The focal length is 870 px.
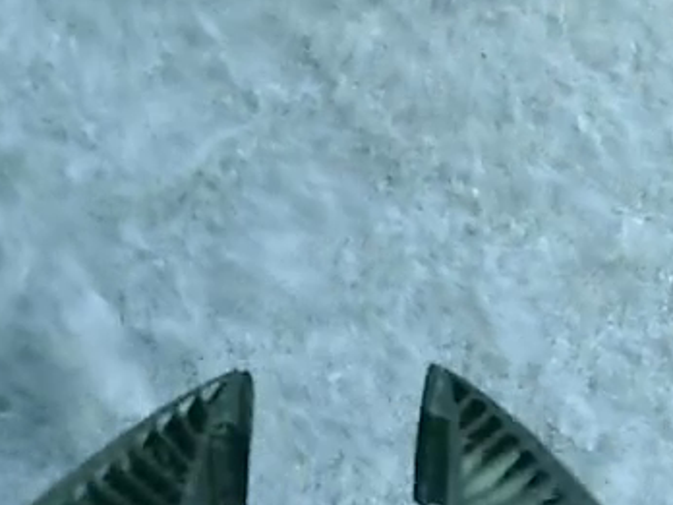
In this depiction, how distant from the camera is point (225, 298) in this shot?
6.75 inches

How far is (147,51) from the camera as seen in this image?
0.579ft

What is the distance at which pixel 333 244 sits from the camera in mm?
181

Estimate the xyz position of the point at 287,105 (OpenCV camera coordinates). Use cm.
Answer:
(-1.0, -3.1, 18.4)

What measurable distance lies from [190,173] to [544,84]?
8.7cm

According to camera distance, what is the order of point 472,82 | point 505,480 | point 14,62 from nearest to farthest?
point 505,480 → point 14,62 → point 472,82

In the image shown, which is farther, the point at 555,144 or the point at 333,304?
the point at 555,144

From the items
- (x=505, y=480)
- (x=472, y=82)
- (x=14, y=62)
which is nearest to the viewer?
(x=505, y=480)

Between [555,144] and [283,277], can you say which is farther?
[555,144]

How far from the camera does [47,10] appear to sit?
0.172m

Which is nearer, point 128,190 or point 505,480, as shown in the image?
point 505,480

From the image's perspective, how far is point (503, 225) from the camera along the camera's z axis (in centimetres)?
19.4

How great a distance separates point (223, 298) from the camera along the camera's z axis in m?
0.171

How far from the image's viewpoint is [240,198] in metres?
0.176

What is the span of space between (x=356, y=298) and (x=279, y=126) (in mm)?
40

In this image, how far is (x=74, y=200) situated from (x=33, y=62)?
0.094 feet

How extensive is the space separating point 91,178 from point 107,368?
0.037 m

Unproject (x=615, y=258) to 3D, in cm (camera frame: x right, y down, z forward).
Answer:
(6.4, 0.1, 20.1)

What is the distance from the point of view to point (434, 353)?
18.3cm

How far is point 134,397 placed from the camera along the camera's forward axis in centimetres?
16.3

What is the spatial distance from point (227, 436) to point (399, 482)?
0.070m

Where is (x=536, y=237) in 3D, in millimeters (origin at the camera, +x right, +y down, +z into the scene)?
(45, -3, 195)

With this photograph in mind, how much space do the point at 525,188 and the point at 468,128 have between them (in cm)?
1.9
